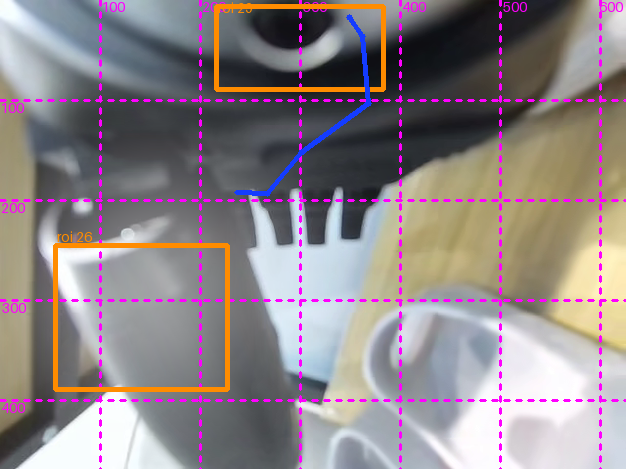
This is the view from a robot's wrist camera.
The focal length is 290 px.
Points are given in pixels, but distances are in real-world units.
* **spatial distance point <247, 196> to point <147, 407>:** 8.2 cm
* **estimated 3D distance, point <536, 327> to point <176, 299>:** 16.5 cm
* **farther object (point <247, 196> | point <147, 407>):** point <247, 196>
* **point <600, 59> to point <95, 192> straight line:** 19.7 cm
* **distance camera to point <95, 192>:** 5.9 cm
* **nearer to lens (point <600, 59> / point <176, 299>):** point <176, 299>
